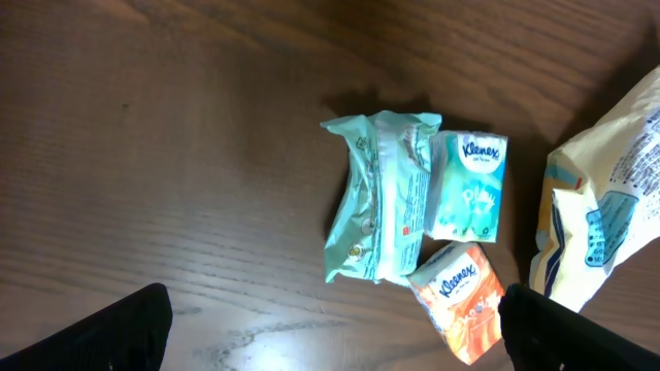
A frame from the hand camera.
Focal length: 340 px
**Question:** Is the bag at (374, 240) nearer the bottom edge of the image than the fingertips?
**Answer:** no

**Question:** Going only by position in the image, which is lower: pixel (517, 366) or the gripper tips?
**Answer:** pixel (517, 366)

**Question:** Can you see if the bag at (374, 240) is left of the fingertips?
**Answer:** no

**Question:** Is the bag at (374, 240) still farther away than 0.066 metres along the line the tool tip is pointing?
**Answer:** yes

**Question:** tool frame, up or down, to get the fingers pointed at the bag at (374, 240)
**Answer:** down

